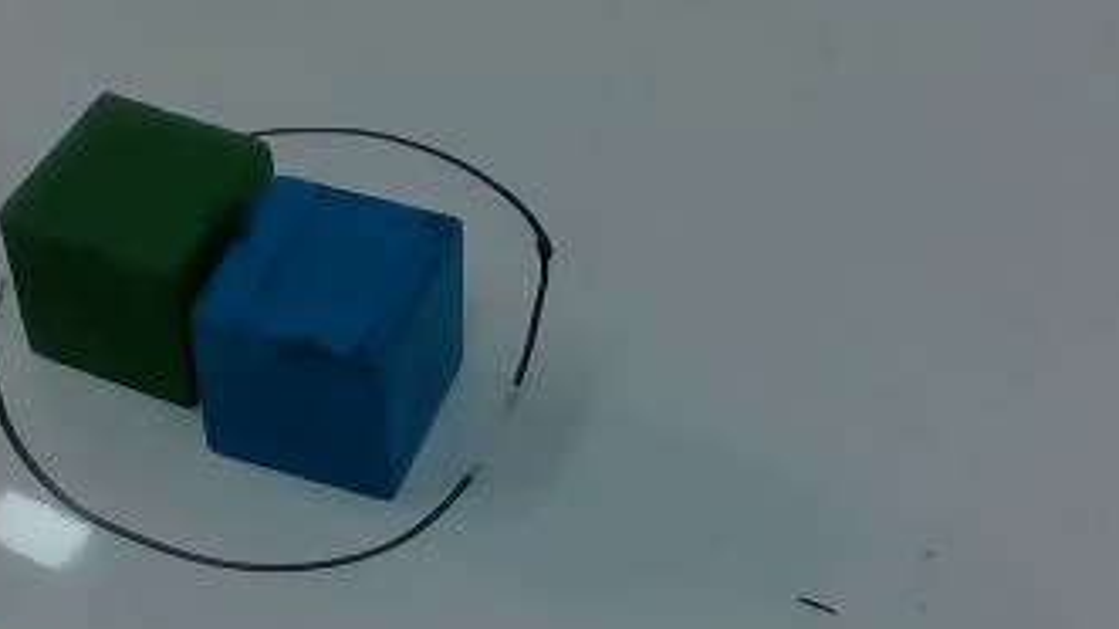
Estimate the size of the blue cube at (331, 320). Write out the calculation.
Actual size ≈ 6.7 cm
Edges: (291, 471), (364, 196)
Apparent size = √((364 − 291)² + (471 − 196)²) = 285 px
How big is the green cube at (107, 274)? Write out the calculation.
Actual size ≈ 6.6 cm
Edges: (78, 367), (161, 109)
Apparent size = √((161 − 78)² + (367 − 109)²) = 271 px
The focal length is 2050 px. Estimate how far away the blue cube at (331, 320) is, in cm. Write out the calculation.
Distance = focal length × actual size / apparent size = 2050 × 6.7 / 285 = 48.2 cm
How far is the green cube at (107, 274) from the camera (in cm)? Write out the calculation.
Distance = focal length × actual size / apparent size = 2050 × 6.6 / 271 = 49.9 cm
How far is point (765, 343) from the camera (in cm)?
51.5
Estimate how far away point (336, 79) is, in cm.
59.0
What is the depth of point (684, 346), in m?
0.516
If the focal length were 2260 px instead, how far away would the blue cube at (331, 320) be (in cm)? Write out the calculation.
Distance = focal length × actual size / apparent size = 2260 × 6.7 / 285 = 53.1 cm
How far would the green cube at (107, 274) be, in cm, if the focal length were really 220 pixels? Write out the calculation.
Distance = focal length × actual size / apparent size = 220 × 6.6 / 271 = 5.4 cm
